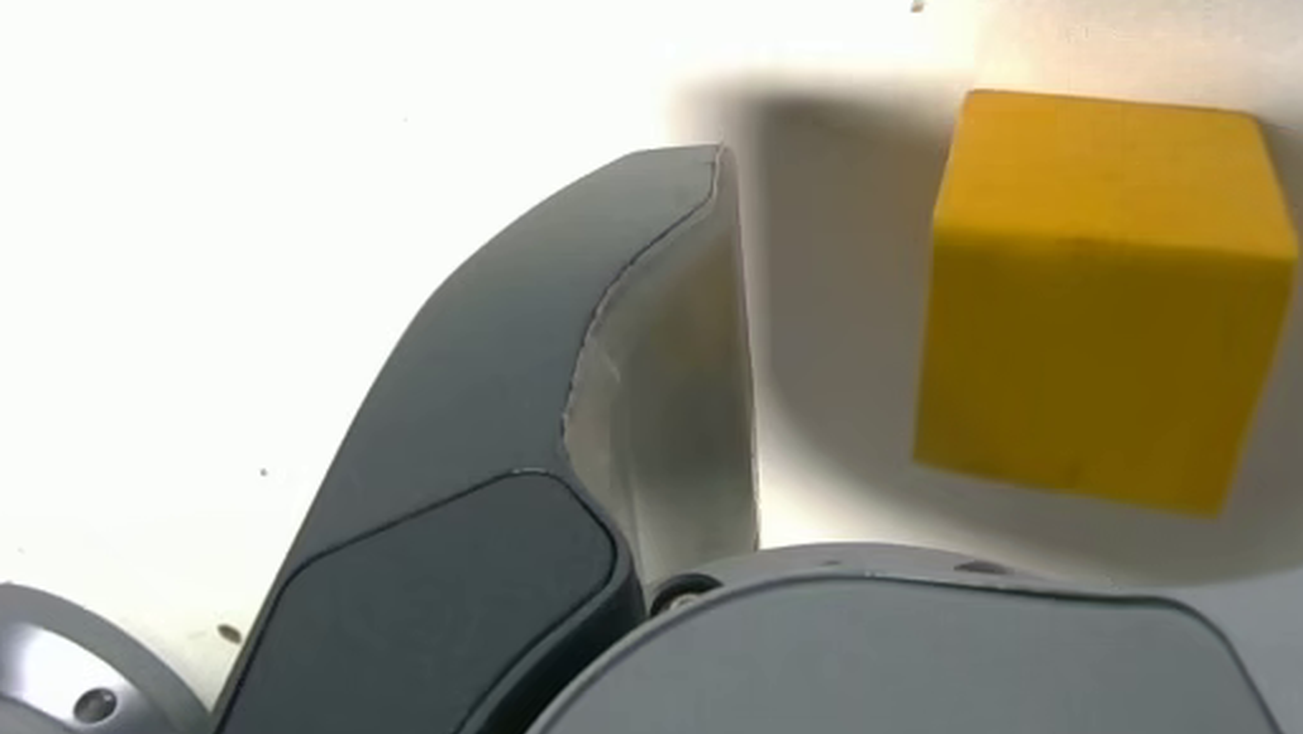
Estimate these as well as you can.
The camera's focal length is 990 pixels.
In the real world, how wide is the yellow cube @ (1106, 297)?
1.6 inches
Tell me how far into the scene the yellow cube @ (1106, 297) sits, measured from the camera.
4.5 inches
